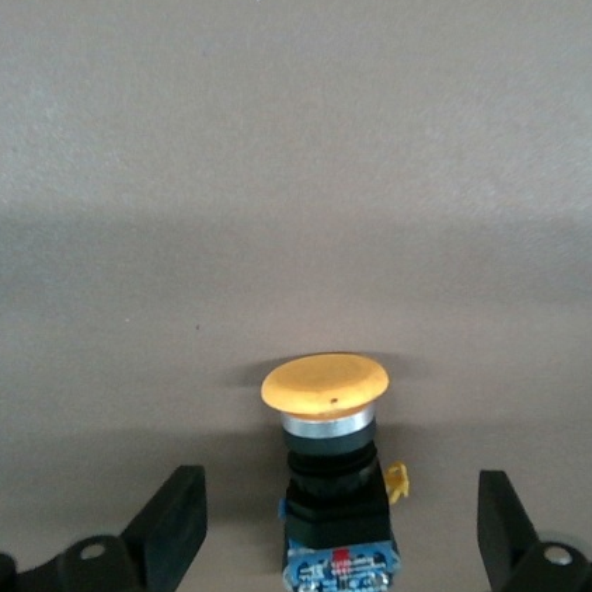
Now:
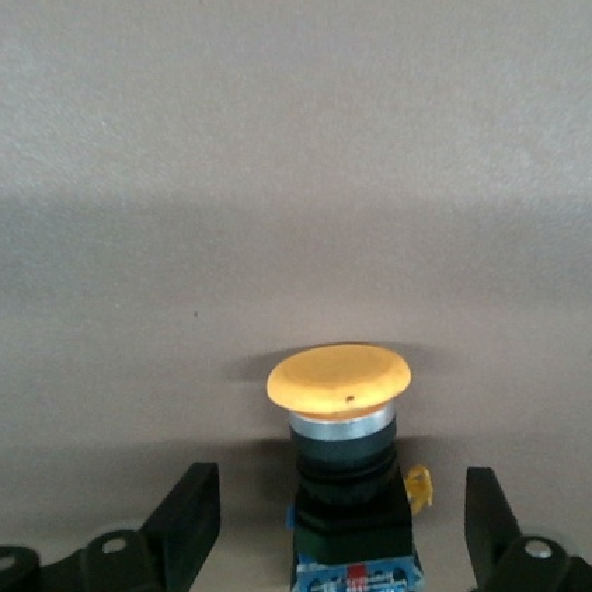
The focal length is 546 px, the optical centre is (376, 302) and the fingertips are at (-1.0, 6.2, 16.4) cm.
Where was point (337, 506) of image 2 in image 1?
[323, 497]
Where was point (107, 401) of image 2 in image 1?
[116, 405]
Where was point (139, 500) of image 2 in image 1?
[129, 493]
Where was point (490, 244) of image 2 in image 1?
[459, 265]
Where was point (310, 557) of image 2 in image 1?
[300, 543]
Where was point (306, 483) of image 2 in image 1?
[296, 476]
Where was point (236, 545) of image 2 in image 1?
[231, 531]
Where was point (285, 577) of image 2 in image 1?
[277, 560]
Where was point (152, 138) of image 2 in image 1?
[160, 172]
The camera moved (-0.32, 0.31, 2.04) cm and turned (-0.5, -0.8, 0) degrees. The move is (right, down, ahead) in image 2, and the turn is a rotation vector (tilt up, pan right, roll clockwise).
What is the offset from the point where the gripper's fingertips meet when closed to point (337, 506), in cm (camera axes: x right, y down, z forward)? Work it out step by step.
Same point in image 1: (323, 497)
Lens distortion: small
With the camera's turn undone = (323, 497) rotated by (0.5, 0.8, 0) degrees = (331, 491)
Parallax in y = 491 − 506 = -15 px
Pixels from centre = 491 − 302 = 189 px
Depth = (focal length × move down − pixels from centre × move ahead) / parallax = (546 × 0.31 − 189 × 2.04) / (-15) = (169.26 − 385.56) / (-15) = -216.3 / (-15) = 14.4 cm
Right of the camera = (x − centre x) × depth / focal length = (337 − 376) × 14.4 / 546 = -1.0 cm
Down from the camera = (y − centre y) × depth / focal length = (506 − 302) × 14.4 / 546 = 5.4 cm
From the fingertips = (right, down, depth) − fingertips = (-1.0, 5.4, 14.4) − (-1.0, 6.2, 16.4) = (0.0, -0.8, -2.0) cm
Between the fingers? yes
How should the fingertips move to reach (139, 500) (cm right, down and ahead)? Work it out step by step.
Same point in image 1: (129, 493)
Lens distortion: small
With the camera's turn undone = (129, 493) rotated by (0.5, 0.8, 0) degrees = (139, 487)
Parallax in y = 487 − 500 = -13 px
Pixels from centre = 487 − 302 = 185 px
Depth = (focal length × move down − pixels from centre × move ahead) / parallax = (546 × 0.31 − 185 × 2.04) / (-13) = (169.26 − 377.4) / (-13) = -208.14 / (-13) = 16.0 cm
Right of the camera = (x − centre x) × depth / focal length = (139 − 376) × 16.0 / 546 = -6.9 cm
Down from the camera = (y − centre y) × depth / focal length = (500 − 302) × 16.0 / 546 = 5.8 cm
From the fingertips = (right, down, depth) − fingertips = (-6.9, 5.8, 16.0) − (-1.0, 6.2, 16.4) = (-5.9, -0.4, -0.4) cm
Between the fingers? no
